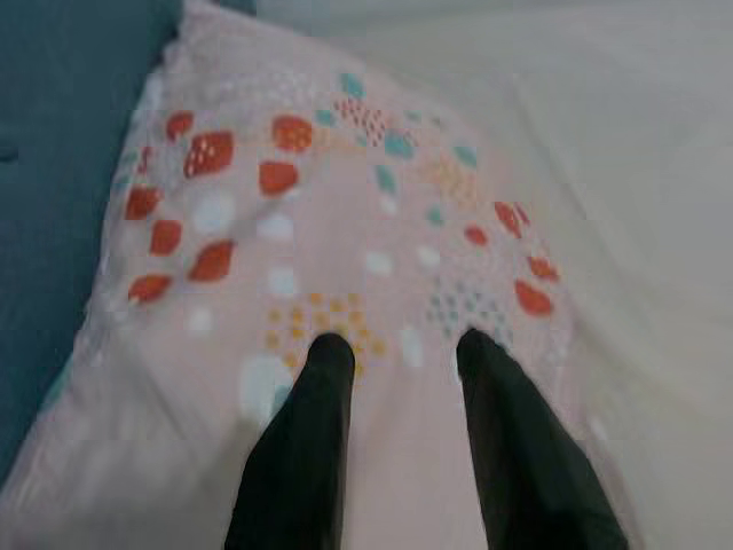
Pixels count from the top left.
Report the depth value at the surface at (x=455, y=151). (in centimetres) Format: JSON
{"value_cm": 37.3}
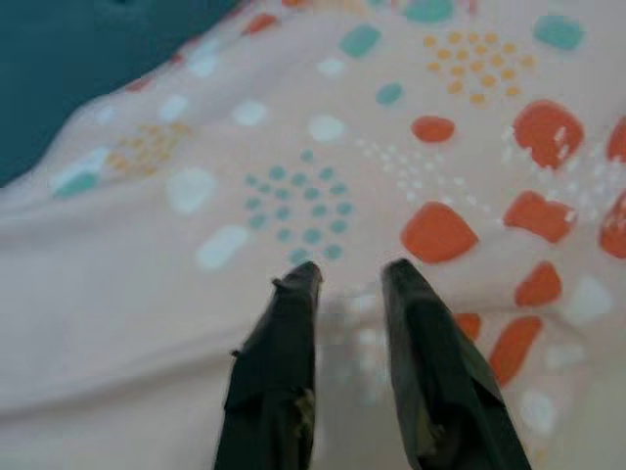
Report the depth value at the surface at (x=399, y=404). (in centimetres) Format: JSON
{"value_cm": 8.3}
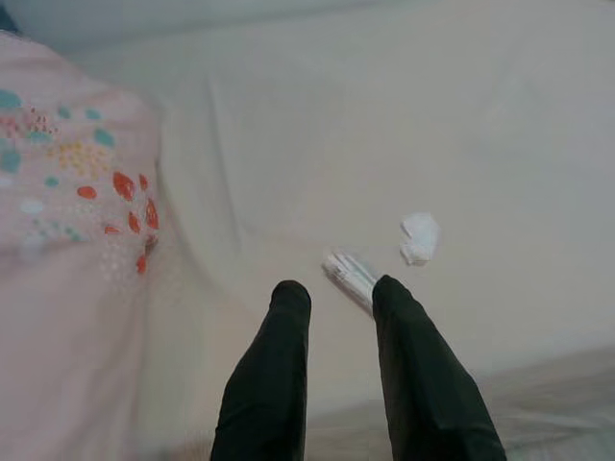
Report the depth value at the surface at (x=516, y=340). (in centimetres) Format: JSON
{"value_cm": 37.7}
